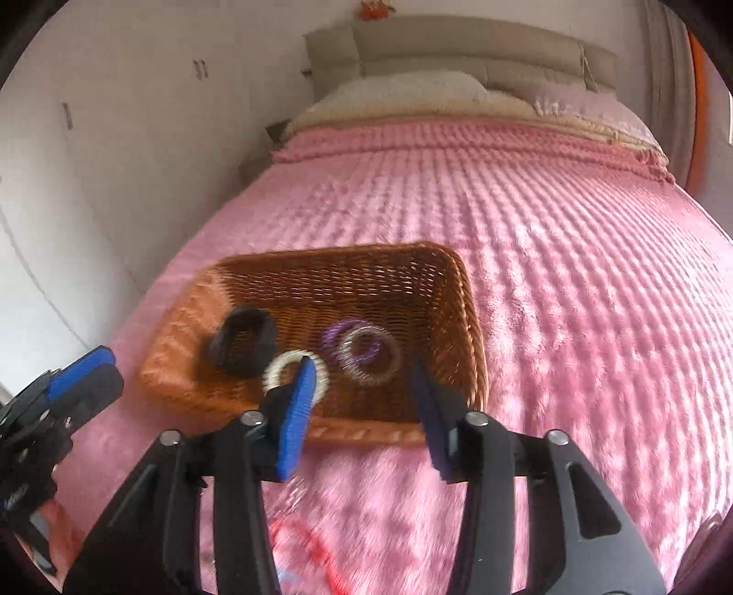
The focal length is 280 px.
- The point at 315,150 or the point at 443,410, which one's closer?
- The point at 443,410, it seems.
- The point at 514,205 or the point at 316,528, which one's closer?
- The point at 316,528, it seems.
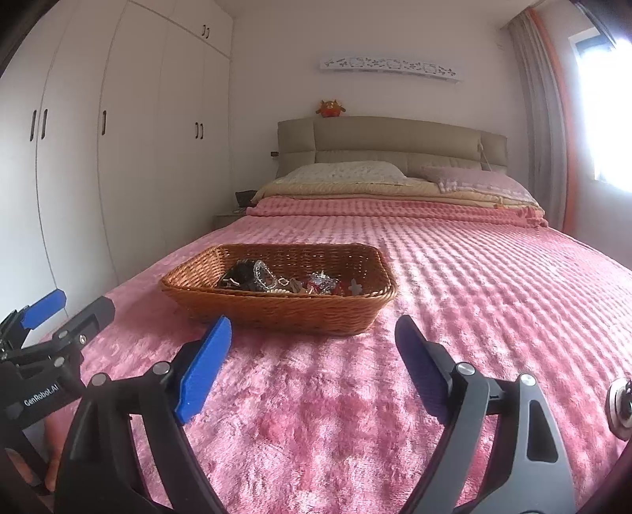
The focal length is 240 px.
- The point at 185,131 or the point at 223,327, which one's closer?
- The point at 223,327, it seems.
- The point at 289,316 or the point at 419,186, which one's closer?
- The point at 289,316, it seems.
